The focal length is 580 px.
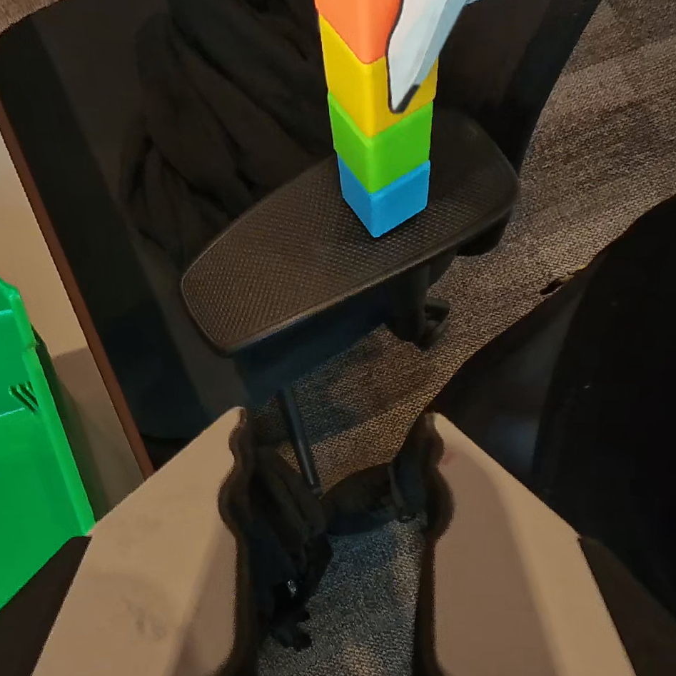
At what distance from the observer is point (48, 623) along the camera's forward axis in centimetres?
7.1

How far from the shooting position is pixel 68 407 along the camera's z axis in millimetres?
274

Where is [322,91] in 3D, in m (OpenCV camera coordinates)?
(-0.015, -0.199, 0.559)

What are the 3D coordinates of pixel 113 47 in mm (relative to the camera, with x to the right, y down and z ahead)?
(-253, -307, 740)

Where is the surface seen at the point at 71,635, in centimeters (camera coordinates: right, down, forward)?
(-3.6, 3.9, 6.9)

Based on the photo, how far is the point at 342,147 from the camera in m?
0.354

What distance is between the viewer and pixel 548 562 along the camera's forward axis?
0.269 feet

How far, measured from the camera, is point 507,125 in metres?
0.546

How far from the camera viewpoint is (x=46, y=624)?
7.0cm

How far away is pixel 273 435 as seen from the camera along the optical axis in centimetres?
104.7

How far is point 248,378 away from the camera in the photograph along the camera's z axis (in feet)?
1.986

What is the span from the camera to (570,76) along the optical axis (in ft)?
4.509
